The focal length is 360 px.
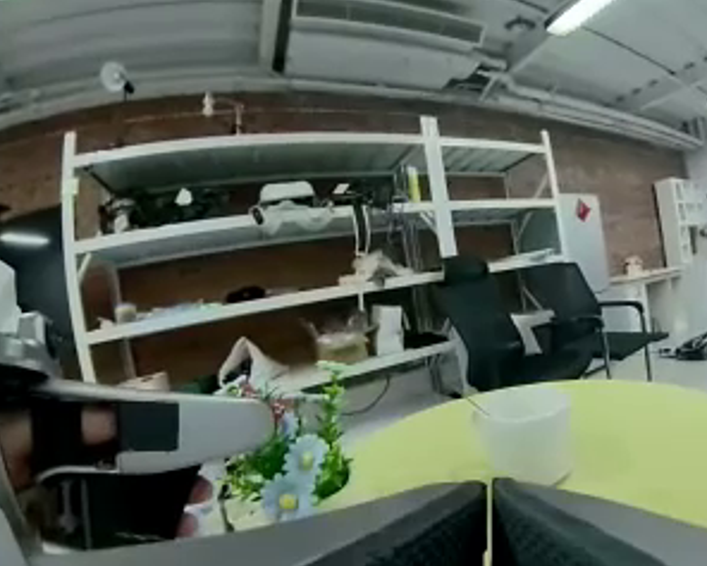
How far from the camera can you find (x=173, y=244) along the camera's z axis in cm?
230.1

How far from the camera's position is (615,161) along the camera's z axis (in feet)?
12.843

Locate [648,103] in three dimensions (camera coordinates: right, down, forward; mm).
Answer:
(3580, -2467, 3360)

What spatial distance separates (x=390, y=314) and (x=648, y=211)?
176.49 inches

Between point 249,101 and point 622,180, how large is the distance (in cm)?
455.8

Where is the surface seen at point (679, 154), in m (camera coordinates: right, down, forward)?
(5.421, -2.439, 4.397)

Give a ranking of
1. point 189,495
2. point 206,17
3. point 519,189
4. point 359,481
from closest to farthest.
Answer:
point 189,495
point 359,481
point 206,17
point 519,189

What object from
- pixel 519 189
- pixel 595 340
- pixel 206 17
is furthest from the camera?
pixel 519 189

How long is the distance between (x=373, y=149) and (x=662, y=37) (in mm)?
3215

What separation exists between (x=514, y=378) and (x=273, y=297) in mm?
1411

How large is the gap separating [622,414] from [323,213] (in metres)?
1.928

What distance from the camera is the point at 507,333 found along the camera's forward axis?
2163 millimetres

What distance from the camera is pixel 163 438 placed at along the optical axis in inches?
6.05

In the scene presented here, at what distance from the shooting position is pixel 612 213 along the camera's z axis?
381.9 centimetres

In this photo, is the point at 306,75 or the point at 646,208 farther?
the point at 646,208

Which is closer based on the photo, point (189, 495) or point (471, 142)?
point (189, 495)

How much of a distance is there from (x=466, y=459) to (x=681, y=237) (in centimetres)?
567.8

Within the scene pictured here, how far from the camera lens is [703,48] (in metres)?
2.308

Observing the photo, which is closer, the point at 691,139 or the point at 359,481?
the point at 359,481

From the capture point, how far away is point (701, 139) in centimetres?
384.1

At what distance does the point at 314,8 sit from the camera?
88.31 inches

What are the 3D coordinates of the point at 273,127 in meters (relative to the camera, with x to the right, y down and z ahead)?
(-0.679, -1.217, 2.916)

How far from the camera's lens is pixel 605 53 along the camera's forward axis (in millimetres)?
2817
